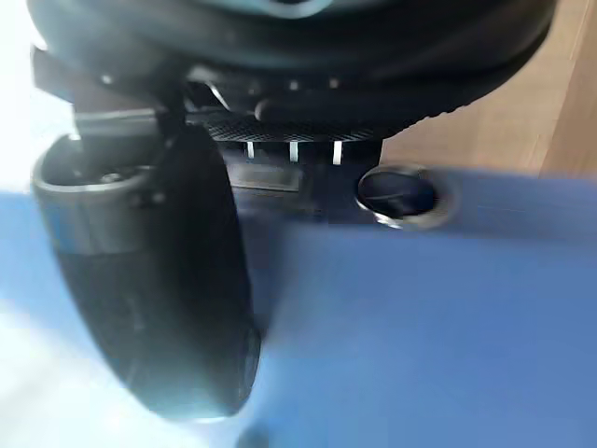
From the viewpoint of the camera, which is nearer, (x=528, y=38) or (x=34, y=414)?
(x=528, y=38)

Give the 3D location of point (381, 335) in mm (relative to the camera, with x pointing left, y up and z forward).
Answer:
(-24, -34, 85)

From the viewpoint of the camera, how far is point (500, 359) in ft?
0.286

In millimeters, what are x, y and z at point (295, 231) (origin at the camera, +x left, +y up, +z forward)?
(2, -2, 85)

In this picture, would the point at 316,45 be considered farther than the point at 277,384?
No

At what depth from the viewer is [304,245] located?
0.081 metres

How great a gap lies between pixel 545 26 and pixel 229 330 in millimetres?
94

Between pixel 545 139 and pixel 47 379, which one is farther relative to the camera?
pixel 545 139

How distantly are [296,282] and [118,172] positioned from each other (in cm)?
5.1

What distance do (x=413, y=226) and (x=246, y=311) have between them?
0.054m

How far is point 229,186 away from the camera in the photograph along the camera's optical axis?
0.061 m

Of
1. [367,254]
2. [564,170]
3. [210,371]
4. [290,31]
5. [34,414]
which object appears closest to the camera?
[290,31]

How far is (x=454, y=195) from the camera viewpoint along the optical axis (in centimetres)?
8.6

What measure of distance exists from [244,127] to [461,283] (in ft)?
0.283

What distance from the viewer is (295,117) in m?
0.061

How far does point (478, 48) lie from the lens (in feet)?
0.144

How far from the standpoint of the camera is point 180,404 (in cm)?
6.3

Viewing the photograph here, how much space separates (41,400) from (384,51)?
0.177 meters

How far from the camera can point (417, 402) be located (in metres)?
0.091

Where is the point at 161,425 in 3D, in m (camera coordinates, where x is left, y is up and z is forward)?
(0.052, -0.074, 0.104)

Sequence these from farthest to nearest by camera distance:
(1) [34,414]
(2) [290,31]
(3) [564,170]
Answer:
(3) [564,170], (1) [34,414], (2) [290,31]

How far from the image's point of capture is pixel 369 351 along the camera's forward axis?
0.086 meters
